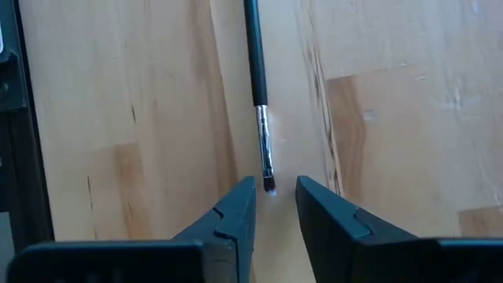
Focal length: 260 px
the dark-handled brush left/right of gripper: Left
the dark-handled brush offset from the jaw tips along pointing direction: 10 millimeters
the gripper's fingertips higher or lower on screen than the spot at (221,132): Lower
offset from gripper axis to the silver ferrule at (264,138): 7 millimeters to the left, 22 millimeters up
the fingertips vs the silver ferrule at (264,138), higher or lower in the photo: Lower
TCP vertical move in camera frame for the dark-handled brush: Up
